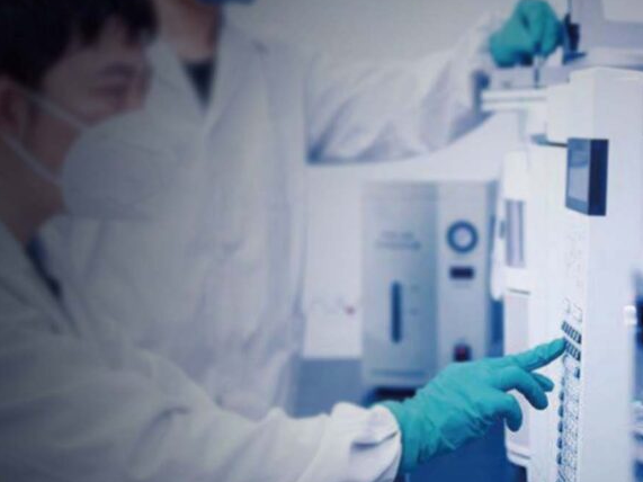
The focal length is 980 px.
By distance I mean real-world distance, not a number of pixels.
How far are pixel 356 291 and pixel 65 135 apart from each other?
0.60 metres

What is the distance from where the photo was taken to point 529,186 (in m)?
1.41

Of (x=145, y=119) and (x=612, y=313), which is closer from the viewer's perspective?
(x=612, y=313)

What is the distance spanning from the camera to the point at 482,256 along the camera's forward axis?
1721 millimetres

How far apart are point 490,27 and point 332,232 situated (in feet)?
1.47

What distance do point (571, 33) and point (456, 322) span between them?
0.53 meters

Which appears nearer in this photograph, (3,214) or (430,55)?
(3,214)

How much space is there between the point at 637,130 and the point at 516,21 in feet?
1.81

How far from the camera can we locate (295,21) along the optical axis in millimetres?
1638

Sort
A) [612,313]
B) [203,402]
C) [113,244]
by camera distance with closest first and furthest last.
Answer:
[612,313], [203,402], [113,244]

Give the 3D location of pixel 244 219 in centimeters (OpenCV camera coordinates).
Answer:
(-13, -4, 168)

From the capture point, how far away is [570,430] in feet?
3.86

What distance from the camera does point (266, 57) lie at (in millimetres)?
1670

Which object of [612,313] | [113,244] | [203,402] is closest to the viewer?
[612,313]

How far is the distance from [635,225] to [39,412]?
749 millimetres

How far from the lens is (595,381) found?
1.12 m

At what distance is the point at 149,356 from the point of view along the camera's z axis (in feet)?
4.97

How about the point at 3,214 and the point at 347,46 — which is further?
the point at 347,46

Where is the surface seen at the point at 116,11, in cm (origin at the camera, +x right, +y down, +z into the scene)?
(-30, -34, 148)

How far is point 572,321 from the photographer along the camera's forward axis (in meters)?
1.18

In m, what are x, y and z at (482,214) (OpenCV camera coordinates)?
(0.28, -0.05, 1.72)

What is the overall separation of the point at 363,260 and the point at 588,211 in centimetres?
67

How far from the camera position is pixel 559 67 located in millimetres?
1517
